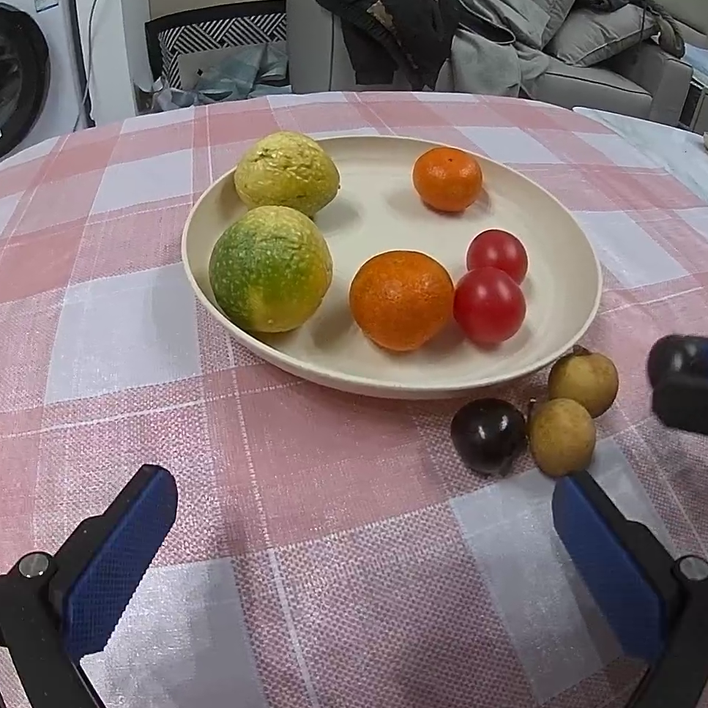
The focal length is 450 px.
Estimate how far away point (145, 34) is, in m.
1.13
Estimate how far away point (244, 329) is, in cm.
16.1
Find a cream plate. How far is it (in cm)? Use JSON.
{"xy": [567, 232], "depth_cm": 21.7}
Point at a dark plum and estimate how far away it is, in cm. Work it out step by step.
Pixel: (487, 435)
Endpoints: (488, 398), (488, 477)
Size in the image = 477 − 398 = 79 px
Actual size ≈ 2.6 cm
Distance from the camera = focal length × actual size ÷ size in the image = 450 × 2.6 ÷ 79 = 14.8 cm
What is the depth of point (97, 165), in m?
0.29
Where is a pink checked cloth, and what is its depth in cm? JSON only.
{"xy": [83, 349], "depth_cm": 17.3}
